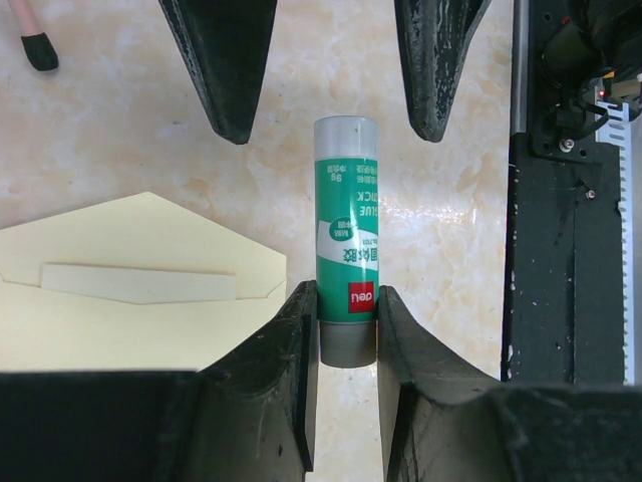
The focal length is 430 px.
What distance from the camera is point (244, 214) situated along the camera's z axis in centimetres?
36.2

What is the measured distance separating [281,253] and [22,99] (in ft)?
0.774

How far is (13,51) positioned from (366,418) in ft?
1.338

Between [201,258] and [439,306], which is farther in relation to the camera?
[439,306]

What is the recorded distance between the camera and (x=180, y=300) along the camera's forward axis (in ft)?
1.120

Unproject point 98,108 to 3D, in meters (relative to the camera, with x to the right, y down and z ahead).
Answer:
(-0.179, -0.107, 0.360)

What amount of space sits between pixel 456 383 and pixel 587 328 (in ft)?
1.286

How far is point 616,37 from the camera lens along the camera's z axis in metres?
0.319

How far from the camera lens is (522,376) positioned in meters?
0.371

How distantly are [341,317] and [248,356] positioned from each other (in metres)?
0.045

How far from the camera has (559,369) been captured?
0.375 metres

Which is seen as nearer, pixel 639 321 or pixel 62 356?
pixel 62 356

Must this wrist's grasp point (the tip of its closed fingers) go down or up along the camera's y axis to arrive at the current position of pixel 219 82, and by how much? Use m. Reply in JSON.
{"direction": "up", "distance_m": 0.064}

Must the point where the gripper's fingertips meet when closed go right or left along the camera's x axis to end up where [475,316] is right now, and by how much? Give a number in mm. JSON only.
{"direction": "right", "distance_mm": 128}

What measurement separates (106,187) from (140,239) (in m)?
0.050

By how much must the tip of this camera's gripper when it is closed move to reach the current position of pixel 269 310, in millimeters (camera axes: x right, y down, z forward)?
(-50, 36, 202)

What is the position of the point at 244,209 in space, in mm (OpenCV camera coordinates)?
(-63, -26, 363)

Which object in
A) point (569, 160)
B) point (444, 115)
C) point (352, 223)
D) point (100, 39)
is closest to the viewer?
point (444, 115)

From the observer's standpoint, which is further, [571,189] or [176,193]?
[571,189]

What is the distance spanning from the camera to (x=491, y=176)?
400 mm

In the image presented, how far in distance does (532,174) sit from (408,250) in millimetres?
147

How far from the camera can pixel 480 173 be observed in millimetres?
399

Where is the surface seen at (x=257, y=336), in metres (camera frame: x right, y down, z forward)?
(-0.014, 0.021, 0.097)

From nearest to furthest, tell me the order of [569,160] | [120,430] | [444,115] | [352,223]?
[120,430]
[444,115]
[352,223]
[569,160]

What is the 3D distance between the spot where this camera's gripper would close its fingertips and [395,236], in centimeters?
23.6

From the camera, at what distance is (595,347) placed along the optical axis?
0.381 meters

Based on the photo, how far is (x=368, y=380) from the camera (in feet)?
1.161
